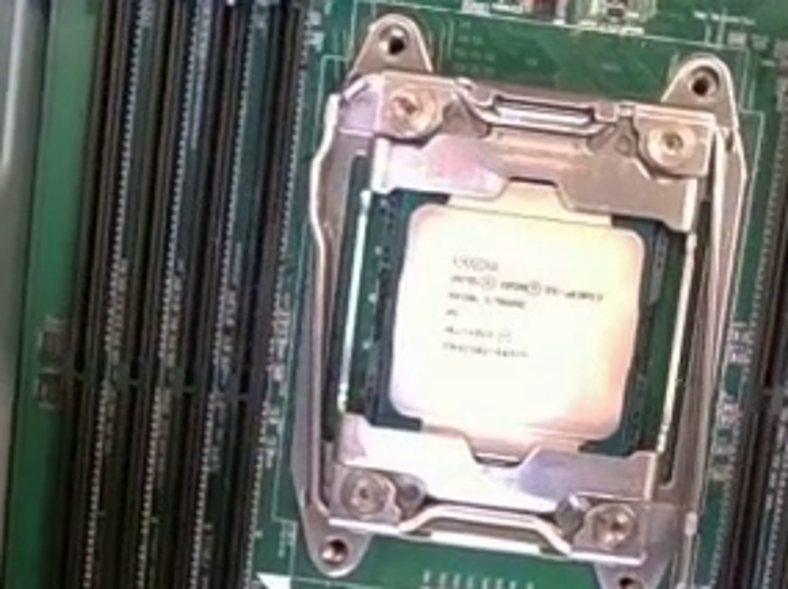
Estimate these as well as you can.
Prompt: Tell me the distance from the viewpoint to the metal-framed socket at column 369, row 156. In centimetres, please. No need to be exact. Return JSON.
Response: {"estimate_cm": 19}

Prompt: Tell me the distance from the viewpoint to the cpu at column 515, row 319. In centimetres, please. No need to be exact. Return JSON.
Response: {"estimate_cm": 19}

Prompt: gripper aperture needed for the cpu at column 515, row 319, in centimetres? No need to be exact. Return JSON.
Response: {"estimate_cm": 4}

